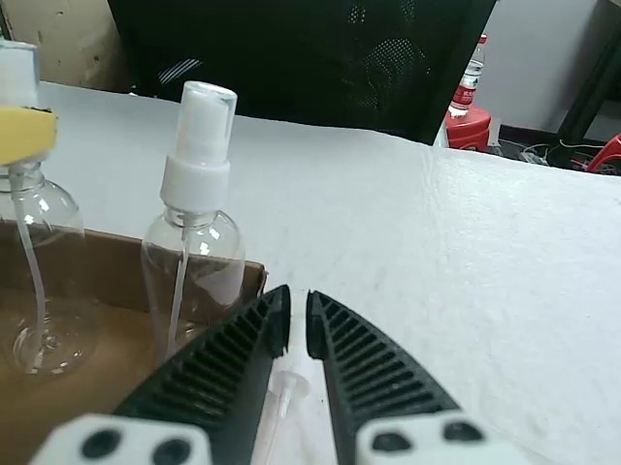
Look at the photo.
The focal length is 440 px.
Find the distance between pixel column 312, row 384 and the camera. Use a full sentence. The camera is separated from pixel column 312, row 384 by 23.0 cm.
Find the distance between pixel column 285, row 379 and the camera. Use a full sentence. The camera is separated from pixel column 285, row 379 by 22.9 cm.
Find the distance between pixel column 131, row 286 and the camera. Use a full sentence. The camera is separated from pixel column 131, row 286 by 22.9 cm.
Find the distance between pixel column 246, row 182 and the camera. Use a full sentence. The camera is separated from pixel column 246, row 182 by 35.6 cm.
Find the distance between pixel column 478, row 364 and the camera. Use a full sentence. The camera is separated from pixel column 478, row 364 by 25.7 cm.
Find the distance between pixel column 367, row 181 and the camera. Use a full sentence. The camera is separated from pixel column 367, row 181 by 38.5 cm.
